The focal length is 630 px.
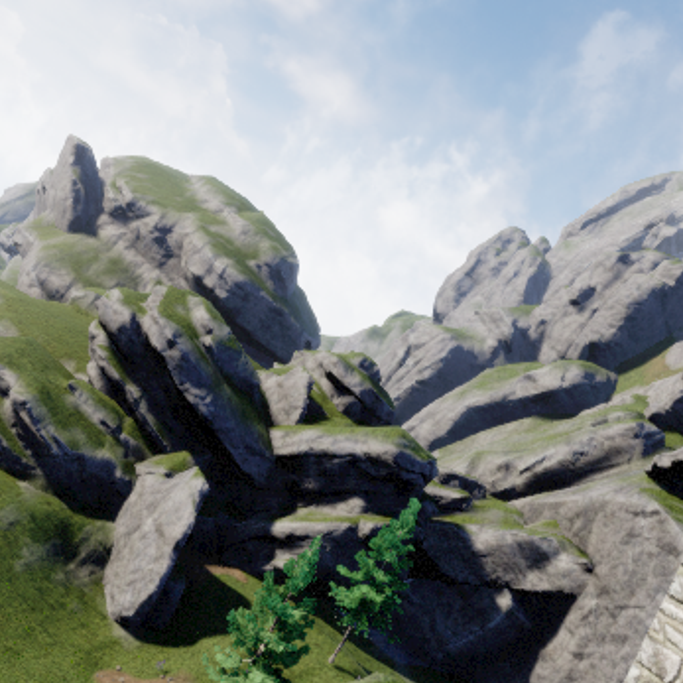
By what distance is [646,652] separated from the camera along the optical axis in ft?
18.9

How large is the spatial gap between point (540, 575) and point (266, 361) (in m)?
38.4

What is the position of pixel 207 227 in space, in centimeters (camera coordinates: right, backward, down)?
(-1652, -7491, -1409)

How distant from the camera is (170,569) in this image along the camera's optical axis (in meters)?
37.2

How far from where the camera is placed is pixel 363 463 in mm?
45497

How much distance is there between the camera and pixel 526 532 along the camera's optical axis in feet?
158

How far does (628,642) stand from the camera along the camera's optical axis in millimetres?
42255

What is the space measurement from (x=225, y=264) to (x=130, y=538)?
36159mm

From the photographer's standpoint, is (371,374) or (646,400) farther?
(646,400)

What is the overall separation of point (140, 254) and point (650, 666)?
7481 cm

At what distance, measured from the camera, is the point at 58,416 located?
42.1m

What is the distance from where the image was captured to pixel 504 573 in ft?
158

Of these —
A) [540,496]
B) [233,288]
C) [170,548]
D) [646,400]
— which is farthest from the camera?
[646,400]

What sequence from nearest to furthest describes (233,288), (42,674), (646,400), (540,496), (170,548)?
(42,674) < (170,548) < (540,496) < (233,288) < (646,400)

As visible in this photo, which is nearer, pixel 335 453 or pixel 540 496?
pixel 335 453

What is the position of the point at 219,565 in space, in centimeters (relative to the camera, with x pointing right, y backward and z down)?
(-853, -4428, 1515)

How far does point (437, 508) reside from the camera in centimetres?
4933

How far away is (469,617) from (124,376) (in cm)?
3059

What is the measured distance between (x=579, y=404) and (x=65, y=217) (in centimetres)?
6754

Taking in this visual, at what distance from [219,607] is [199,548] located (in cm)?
641

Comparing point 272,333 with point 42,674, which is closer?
point 42,674

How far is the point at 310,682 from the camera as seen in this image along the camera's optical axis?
121 feet

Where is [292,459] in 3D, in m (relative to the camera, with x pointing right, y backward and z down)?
(-3.78, -46.87, 8.43)
